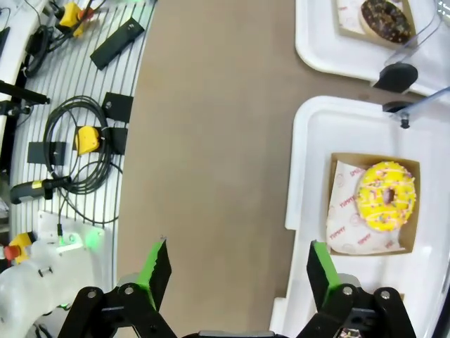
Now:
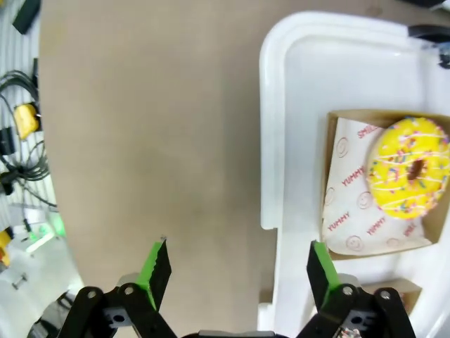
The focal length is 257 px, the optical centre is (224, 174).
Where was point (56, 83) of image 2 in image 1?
[148, 111]
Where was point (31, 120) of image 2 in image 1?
[94, 141]
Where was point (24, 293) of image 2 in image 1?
[46, 282]
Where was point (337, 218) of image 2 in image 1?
[336, 230]
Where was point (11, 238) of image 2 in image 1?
[33, 241]
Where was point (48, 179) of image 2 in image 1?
[91, 196]
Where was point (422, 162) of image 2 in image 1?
[393, 191]
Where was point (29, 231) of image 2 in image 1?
[60, 236]
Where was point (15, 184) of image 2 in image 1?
[56, 193]
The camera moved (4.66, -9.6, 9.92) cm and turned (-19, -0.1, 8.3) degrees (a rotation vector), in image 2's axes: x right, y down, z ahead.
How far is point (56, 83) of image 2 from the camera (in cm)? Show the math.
Same point in image 1: (148, 111)
Lens distortion: too large to triangulate
Estimated depth ~ 22.5 cm
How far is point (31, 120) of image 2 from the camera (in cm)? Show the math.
Same point in image 1: (94, 141)
Lens distortion: too large to triangulate
Estimated depth ~ 36.4 cm
